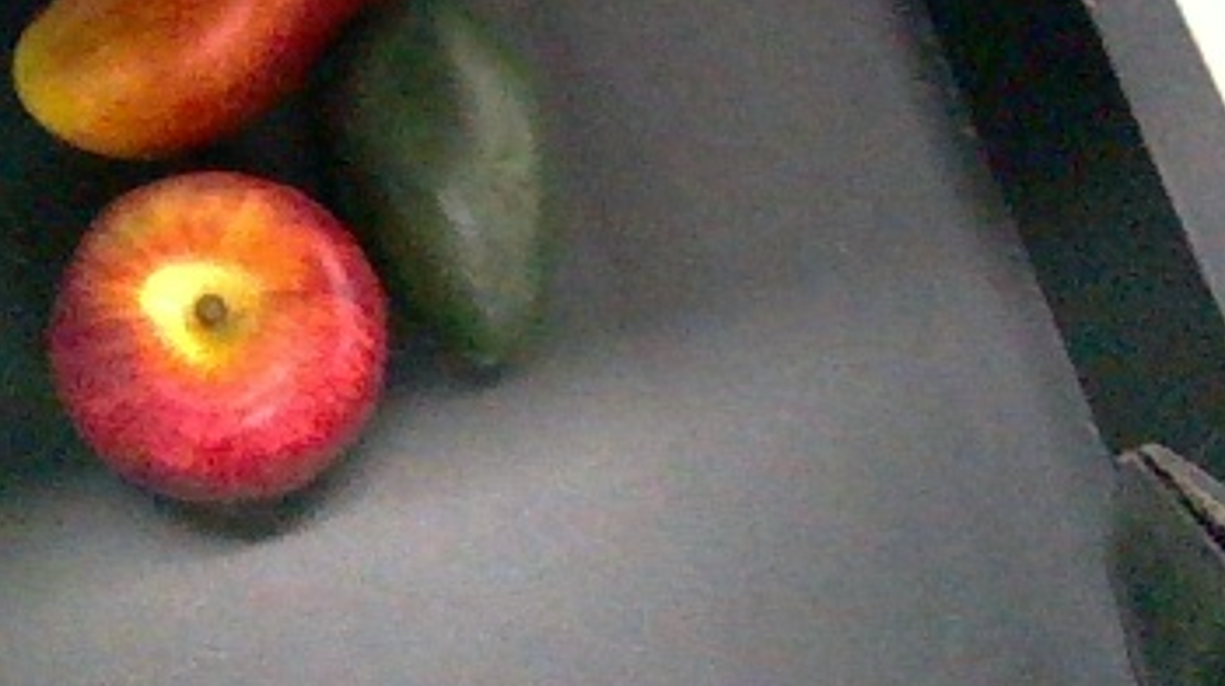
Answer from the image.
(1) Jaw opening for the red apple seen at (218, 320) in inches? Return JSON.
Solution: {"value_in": 2.8}
